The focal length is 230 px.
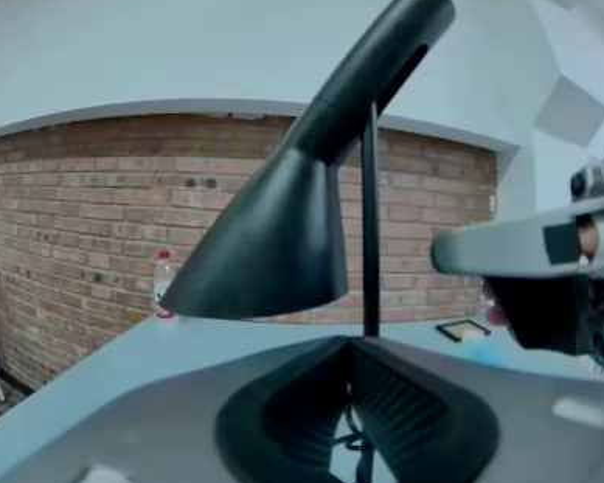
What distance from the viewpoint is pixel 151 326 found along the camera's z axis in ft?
2.192

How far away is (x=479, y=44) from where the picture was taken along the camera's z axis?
1.816 feet

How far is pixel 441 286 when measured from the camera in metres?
0.753

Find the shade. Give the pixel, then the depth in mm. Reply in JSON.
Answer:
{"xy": [270, 246], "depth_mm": 131}

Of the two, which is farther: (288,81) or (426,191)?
(426,191)

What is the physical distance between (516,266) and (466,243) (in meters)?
0.024

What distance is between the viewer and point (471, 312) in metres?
0.761

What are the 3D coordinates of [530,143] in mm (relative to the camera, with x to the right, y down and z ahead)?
(777, -336, 536)

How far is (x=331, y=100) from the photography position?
0.417 ft

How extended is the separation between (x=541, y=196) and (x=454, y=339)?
0.570m

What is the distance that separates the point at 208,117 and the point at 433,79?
75.2 centimetres

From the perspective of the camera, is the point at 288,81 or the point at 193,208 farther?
the point at 193,208

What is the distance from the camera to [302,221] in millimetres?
129

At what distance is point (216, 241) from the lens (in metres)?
0.143

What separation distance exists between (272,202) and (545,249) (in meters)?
0.130

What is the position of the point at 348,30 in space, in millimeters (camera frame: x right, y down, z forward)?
(122, -661, 561)

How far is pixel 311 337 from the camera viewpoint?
676mm
